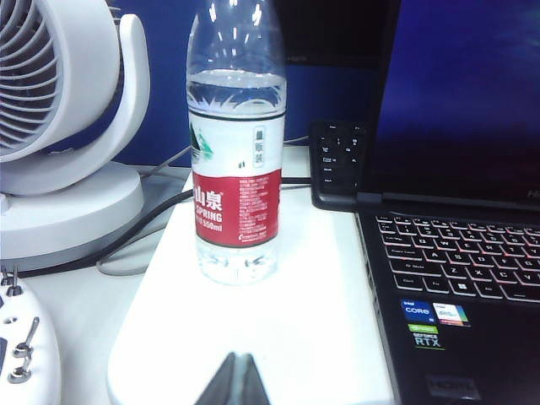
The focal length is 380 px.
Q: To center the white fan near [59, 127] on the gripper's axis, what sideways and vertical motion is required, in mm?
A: left by 179, down by 24
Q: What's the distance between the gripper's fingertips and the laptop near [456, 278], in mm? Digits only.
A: 230
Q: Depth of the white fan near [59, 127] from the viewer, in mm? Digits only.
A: 329
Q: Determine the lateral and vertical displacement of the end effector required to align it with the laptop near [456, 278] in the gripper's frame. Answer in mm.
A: right by 137, down by 103
